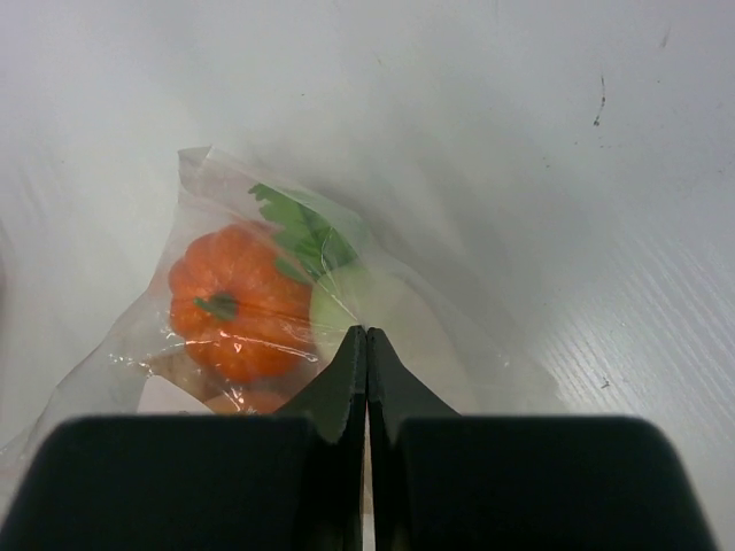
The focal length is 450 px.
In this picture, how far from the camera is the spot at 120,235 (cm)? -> 30.4 cm.
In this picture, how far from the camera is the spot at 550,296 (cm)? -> 21.3 cm.
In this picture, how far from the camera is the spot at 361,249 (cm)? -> 23.3 cm.
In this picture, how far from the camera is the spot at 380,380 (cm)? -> 9.8 cm.
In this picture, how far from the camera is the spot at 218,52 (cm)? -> 28.1 cm.
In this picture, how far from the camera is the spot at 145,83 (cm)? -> 30.0 cm.
